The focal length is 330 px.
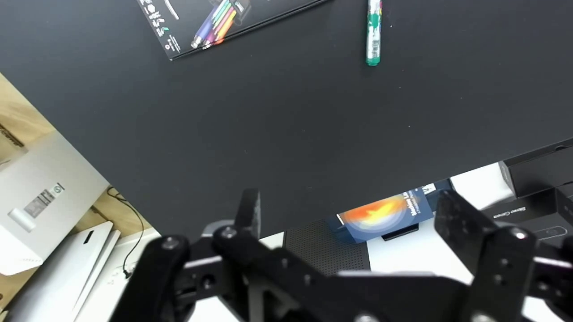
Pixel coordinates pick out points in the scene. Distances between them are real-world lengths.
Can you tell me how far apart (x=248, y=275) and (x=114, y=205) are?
187.3 centimetres

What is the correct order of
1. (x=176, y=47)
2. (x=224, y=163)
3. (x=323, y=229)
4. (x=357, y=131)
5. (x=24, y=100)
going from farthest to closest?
(x=24, y=100) > (x=323, y=229) > (x=224, y=163) > (x=357, y=131) > (x=176, y=47)

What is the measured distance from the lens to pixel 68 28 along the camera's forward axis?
47.8 cm

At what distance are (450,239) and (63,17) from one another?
56.3 cm

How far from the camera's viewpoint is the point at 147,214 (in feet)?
2.23

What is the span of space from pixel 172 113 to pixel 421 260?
0.73m

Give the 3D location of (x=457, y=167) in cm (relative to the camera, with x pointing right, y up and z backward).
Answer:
(29.1, -0.8, -56.4)

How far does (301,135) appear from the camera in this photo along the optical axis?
55.0 cm

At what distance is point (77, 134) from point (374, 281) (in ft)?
2.08

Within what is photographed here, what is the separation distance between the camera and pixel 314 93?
0.51 m

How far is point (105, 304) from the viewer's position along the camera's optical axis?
1.49 m

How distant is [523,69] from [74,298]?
5.912 ft

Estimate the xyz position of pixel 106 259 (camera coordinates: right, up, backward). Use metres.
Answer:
(-0.950, -0.508, -1.721)

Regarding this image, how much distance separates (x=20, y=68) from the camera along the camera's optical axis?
517 millimetres

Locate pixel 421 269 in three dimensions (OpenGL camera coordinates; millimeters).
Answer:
(349, -280, -864)

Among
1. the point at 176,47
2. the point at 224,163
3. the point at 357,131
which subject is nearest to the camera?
the point at 176,47

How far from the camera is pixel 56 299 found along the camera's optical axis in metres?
1.52

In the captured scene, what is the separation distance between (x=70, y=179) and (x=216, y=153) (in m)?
1.20

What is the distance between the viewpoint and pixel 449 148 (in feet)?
1.79

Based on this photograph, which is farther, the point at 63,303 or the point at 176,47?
the point at 63,303

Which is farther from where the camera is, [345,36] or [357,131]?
[357,131]

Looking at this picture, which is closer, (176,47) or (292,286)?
(292,286)

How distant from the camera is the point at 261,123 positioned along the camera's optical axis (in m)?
0.54
